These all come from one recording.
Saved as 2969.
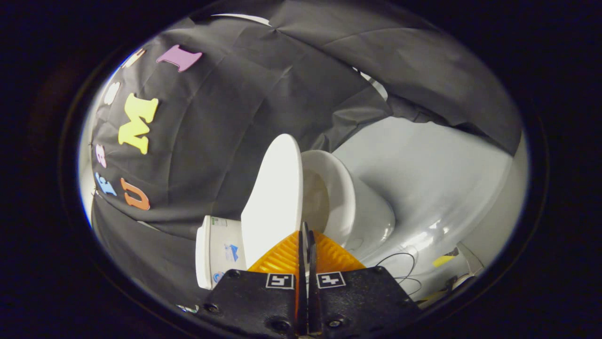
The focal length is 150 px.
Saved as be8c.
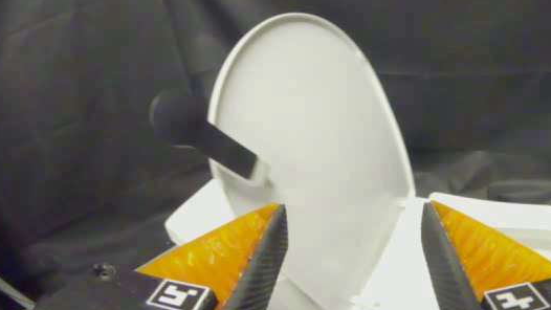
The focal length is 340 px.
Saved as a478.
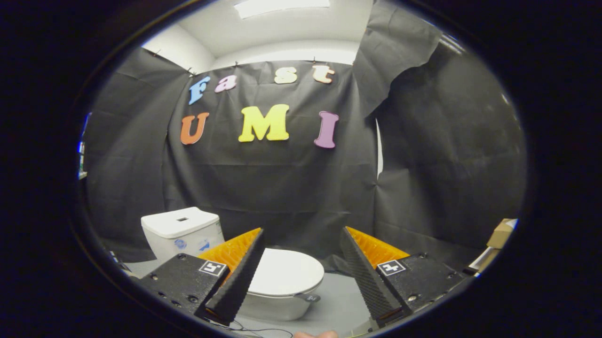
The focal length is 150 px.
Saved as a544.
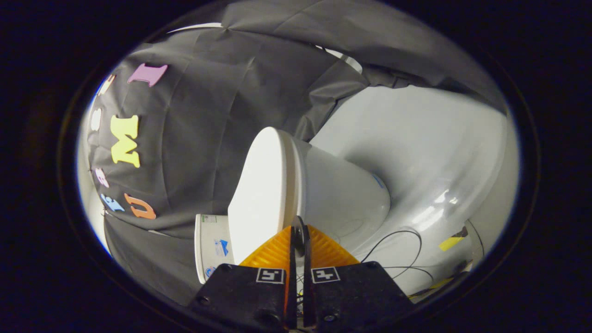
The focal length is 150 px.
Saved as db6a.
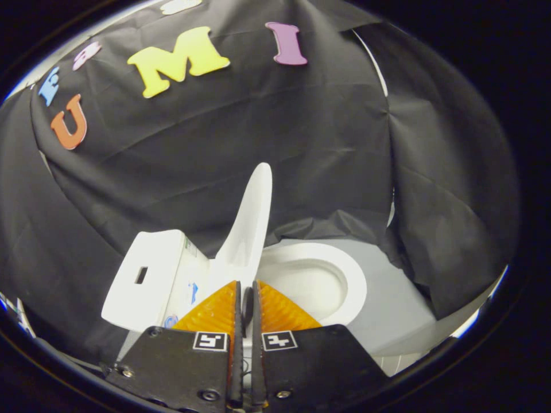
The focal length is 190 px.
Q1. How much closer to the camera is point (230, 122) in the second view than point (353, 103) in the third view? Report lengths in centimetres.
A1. 71.3 cm

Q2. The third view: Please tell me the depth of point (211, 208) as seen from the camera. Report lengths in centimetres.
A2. approximately 107.0 cm

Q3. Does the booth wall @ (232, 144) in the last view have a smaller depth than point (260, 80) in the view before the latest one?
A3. no

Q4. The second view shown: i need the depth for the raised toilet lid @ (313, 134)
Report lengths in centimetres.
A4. approximately 38.8 cm

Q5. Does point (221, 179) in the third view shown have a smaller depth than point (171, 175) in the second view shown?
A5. yes

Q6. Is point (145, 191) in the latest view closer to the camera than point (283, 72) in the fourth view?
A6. no

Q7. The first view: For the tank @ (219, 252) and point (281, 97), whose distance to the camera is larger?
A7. point (281, 97)

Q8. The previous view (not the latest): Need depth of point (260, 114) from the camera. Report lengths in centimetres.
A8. approximately 78.4 cm

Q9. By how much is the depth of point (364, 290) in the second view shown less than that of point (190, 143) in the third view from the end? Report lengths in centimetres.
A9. 59.0 cm

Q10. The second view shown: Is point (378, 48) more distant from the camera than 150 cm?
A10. no

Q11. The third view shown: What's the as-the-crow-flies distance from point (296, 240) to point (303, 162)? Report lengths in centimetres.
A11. approximately 68.1 cm

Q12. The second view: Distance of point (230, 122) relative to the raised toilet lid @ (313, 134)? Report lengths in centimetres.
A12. approximately 12.5 cm

